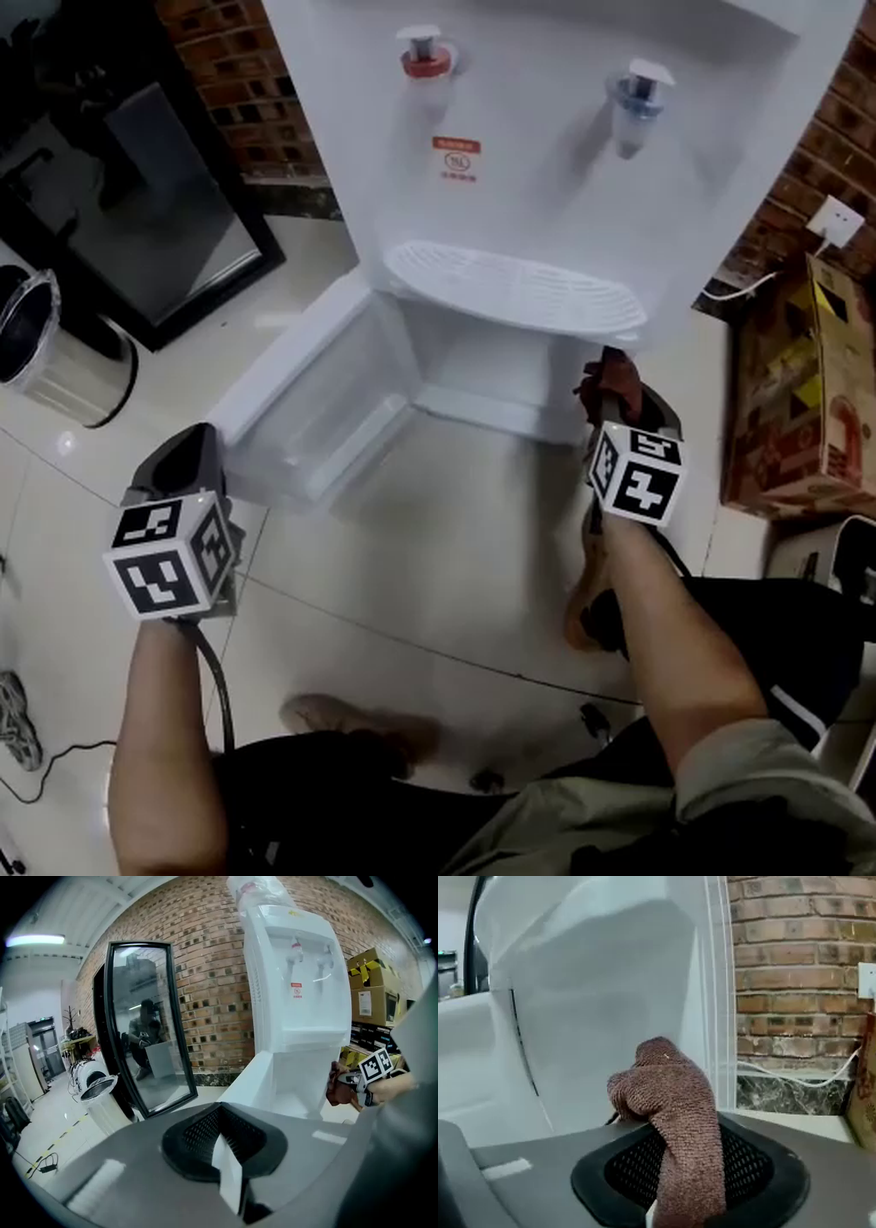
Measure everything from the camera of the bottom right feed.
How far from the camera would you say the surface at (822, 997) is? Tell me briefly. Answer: Depth: 28.1 centimetres.
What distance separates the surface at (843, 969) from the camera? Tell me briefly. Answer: Depth: 22.7 centimetres.
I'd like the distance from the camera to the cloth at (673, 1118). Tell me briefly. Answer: Looks like 8.8 centimetres.
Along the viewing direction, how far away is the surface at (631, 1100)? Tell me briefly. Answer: 9.4 centimetres or so.
